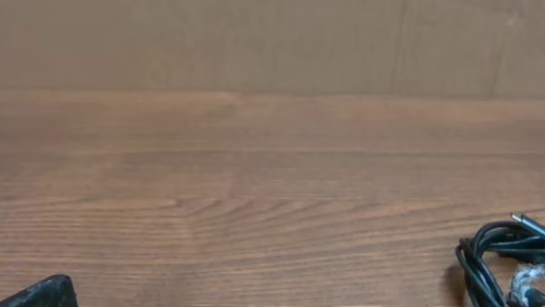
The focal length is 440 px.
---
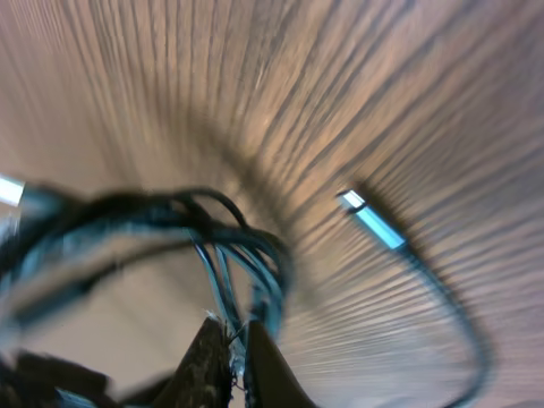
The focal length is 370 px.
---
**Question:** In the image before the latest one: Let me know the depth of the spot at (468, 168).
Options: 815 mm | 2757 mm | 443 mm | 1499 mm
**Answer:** 443 mm

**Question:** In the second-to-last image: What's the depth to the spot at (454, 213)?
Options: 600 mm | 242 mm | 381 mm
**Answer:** 381 mm

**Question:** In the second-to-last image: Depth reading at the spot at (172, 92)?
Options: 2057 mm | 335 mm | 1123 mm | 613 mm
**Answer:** 613 mm

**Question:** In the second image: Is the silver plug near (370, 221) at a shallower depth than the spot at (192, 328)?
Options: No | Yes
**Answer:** Yes

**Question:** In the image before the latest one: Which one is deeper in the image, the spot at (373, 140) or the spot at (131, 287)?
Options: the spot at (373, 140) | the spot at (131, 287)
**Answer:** the spot at (373, 140)

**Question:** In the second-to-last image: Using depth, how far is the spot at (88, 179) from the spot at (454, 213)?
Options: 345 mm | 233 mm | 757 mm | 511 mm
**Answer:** 345 mm

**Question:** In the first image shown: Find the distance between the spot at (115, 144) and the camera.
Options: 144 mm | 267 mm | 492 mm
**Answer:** 492 mm

